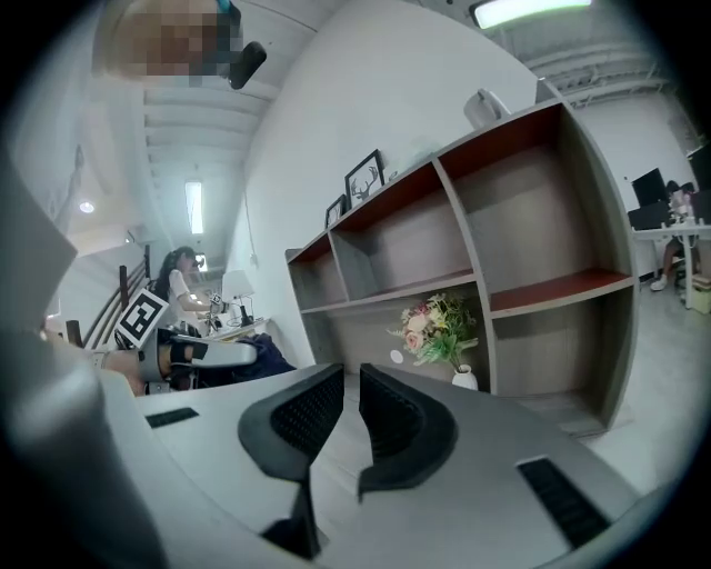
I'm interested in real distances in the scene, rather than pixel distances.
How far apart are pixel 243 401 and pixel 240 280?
120.7 centimetres

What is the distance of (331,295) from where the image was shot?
69.7 cm

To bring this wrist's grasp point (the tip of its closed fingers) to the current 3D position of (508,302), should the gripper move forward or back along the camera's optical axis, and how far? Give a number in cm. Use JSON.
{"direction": "forward", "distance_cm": 11.8}

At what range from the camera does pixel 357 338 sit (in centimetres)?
63.8

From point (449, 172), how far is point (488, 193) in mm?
98

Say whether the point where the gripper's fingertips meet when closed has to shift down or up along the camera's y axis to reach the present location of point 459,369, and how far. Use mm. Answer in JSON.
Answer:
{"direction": "down", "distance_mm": 147}

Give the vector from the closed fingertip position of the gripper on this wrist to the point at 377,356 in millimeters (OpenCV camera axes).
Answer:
(90, 217, 475)

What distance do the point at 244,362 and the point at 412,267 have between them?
0.421 metres

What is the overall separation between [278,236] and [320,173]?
1.760 ft

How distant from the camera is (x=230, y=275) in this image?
1.014 metres

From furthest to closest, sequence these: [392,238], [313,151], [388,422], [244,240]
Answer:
[244,240]
[313,151]
[392,238]
[388,422]

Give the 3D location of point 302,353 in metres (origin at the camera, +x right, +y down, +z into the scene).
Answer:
(-0.352, 0.485, 1.062)

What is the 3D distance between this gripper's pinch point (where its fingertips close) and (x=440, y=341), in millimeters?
287

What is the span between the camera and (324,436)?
80mm

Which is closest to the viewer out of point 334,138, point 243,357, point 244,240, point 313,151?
point 243,357

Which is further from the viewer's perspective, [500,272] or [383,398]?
[500,272]

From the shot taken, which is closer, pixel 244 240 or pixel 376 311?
pixel 376 311

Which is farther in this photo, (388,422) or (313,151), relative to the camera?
(313,151)

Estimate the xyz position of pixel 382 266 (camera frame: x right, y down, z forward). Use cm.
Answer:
(8.7, -5.1, 50.8)

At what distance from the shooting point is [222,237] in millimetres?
2679

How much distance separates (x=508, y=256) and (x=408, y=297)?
26.5 centimetres

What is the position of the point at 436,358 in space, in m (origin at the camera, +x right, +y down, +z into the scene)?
(0.167, 0.155, 0.307)

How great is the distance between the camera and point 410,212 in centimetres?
41.6

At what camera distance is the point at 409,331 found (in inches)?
13.12

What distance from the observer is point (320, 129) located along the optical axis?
1.920 ft

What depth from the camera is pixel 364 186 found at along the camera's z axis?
466 mm

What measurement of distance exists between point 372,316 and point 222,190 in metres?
2.652
